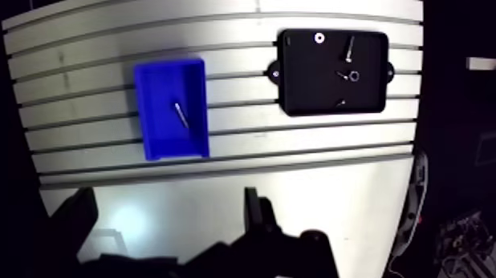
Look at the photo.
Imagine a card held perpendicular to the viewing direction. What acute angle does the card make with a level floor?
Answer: 21 deg
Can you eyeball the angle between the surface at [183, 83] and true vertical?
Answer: 85 deg
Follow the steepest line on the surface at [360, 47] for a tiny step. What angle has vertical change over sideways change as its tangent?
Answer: 1 deg
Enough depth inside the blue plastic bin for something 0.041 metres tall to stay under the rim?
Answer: yes
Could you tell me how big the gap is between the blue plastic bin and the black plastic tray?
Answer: 0.121 metres
